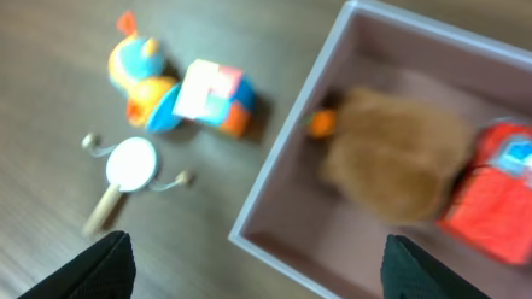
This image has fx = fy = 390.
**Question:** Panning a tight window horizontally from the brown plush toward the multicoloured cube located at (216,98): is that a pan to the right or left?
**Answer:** Left.

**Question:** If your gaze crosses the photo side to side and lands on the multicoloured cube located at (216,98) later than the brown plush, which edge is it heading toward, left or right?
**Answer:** Left.

